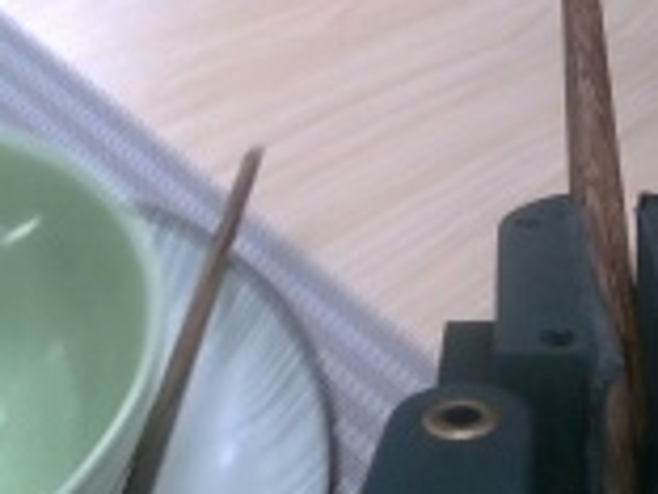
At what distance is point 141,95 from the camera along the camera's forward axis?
1.182 ft

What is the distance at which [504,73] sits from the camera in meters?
0.398

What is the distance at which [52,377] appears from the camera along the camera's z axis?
0.231m

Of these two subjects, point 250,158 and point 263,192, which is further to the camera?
point 263,192

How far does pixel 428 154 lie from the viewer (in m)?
0.350

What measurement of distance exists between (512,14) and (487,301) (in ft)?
0.656

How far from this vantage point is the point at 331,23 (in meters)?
0.413

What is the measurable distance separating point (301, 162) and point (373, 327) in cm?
8.2

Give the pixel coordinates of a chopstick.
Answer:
(588,90)

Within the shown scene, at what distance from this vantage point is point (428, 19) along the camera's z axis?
1.397ft

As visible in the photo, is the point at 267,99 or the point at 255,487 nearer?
the point at 255,487

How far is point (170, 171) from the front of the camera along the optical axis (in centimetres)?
32.9

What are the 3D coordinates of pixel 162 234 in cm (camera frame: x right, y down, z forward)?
(-4.4, -0.4, 26.5)

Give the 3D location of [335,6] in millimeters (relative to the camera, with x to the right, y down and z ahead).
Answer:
(4, -110, 424)

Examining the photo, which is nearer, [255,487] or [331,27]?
[255,487]

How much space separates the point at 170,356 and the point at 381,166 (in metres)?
0.141

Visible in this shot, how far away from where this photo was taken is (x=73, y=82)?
14.24 inches

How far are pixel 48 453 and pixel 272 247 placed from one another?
101mm
